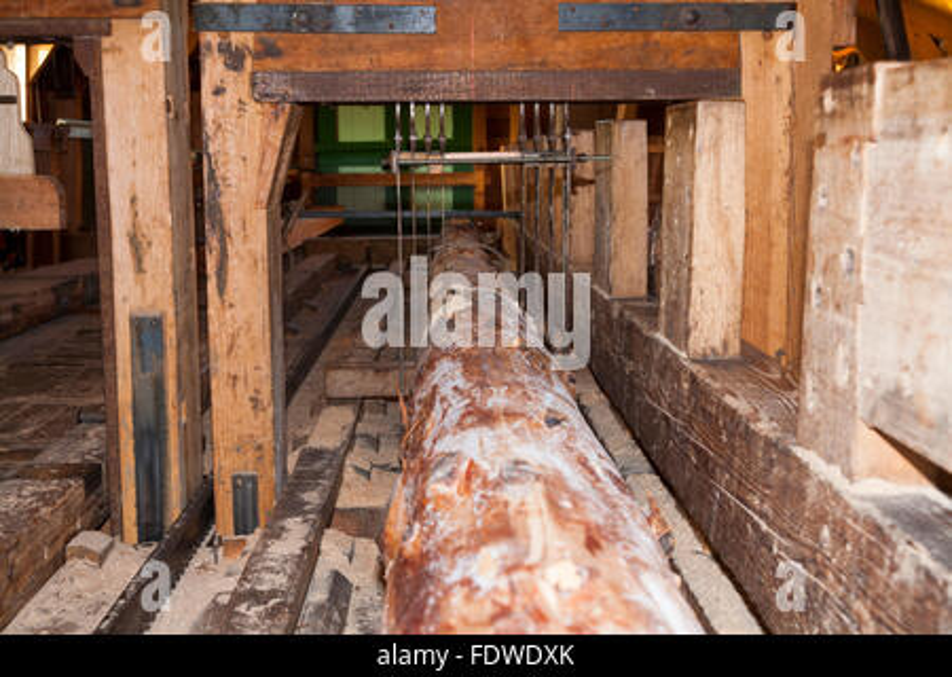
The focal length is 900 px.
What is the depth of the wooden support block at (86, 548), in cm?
313.9
